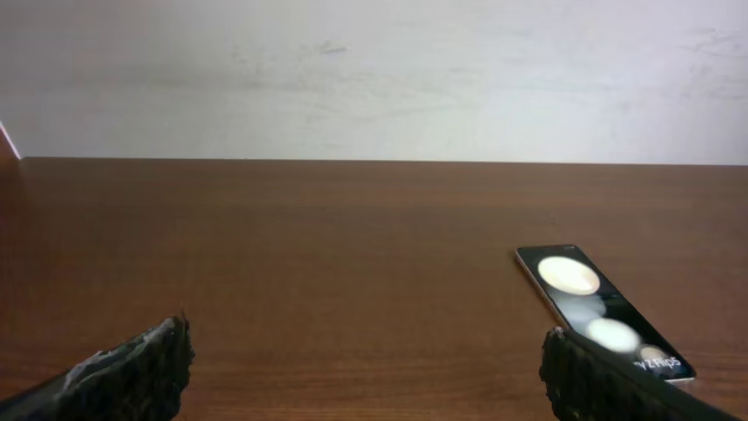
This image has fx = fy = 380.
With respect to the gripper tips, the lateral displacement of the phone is 198 millimeters right.
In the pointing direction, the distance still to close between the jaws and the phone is 192 millimeters.
